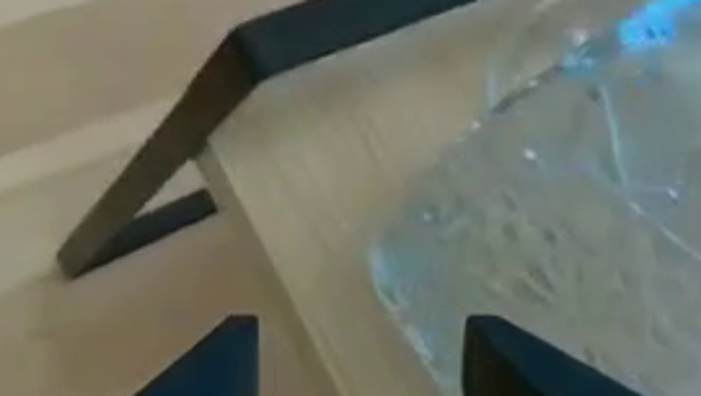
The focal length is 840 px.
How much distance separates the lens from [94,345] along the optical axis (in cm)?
28.6

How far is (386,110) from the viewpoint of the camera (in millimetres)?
190

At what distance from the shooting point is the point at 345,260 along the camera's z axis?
0.576 ft

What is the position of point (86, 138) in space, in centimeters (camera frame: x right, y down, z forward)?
(-9.9, -2.2, 30.7)

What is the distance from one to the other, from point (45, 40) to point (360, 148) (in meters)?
0.178

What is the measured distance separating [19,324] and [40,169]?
2.22 inches

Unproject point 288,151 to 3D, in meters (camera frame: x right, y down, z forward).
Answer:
(-0.013, -0.010, 0.176)

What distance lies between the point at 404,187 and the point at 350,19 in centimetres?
4.6

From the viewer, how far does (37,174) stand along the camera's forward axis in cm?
29.3

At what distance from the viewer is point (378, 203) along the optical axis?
0.183m

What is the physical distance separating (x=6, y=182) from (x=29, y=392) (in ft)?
0.242

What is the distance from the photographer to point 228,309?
1.033 feet

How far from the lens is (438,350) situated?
0.551 ft

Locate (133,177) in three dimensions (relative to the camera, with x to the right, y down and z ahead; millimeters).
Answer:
(-54, -5, 202)

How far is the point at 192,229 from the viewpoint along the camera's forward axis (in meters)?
0.317

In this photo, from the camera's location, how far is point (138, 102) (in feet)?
1.052
